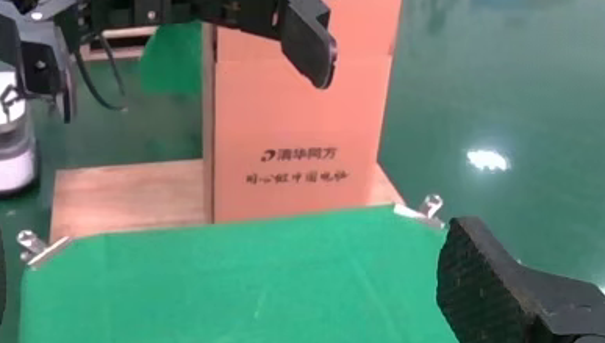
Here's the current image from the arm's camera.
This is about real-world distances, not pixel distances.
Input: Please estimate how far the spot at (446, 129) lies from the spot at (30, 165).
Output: roughly 1.43 m
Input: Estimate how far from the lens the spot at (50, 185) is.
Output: roughly 2.26 m
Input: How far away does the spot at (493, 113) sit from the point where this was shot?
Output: roughly 2.58 m
